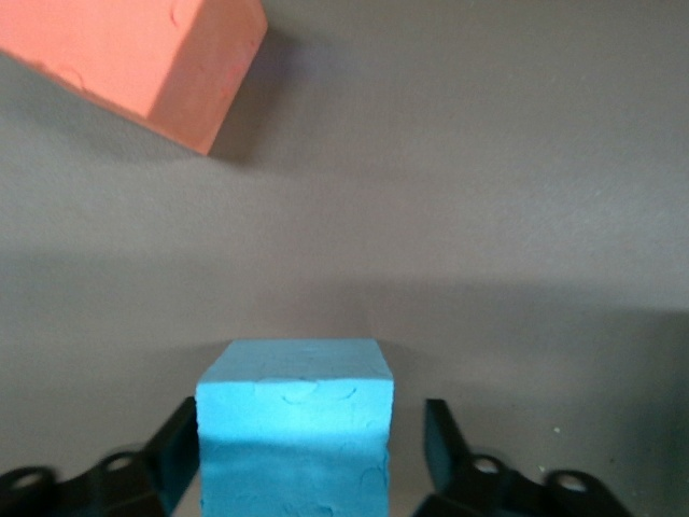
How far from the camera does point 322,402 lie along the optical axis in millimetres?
126

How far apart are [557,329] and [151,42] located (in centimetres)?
19.2

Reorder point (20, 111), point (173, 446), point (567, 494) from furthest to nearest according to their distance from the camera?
point (20, 111)
point (173, 446)
point (567, 494)

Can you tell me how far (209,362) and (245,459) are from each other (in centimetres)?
6.6

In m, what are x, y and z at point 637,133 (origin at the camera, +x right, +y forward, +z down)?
(0.132, 0.187, -0.058)

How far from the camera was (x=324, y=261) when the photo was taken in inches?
7.22

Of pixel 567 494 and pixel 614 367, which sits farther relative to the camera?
pixel 614 367

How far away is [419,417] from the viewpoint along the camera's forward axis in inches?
7.44

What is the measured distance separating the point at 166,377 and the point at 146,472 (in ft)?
0.264

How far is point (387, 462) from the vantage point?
12.9 centimetres

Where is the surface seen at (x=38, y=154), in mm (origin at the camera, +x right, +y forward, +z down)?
(-131, 175, -45)

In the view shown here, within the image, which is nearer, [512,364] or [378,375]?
[378,375]

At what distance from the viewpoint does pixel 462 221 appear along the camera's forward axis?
0.608ft

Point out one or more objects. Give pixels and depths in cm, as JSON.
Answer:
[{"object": "block", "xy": [293, 432], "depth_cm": 12.6}]

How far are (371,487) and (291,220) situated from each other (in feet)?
0.353

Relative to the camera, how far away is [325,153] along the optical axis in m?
0.181

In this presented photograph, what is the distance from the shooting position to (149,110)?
0.389 feet

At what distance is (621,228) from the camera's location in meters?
0.189
